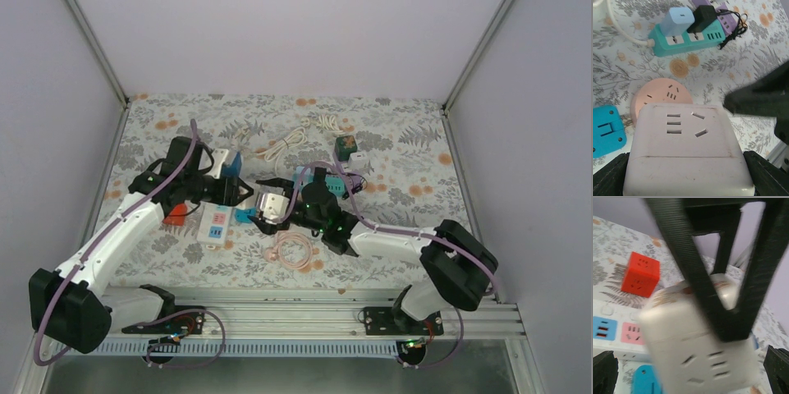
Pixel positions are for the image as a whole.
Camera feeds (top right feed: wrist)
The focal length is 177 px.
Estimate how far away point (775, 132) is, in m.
0.162
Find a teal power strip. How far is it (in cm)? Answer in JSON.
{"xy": [689, 41], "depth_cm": 32.5}
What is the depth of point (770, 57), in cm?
50.2
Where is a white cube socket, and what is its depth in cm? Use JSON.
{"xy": [685, 138], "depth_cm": 9.0}
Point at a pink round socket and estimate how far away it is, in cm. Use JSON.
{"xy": [660, 94], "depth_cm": 27.7}
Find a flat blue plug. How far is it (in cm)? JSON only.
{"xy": [600, 130], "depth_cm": 23.6}
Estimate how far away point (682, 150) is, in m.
0.084
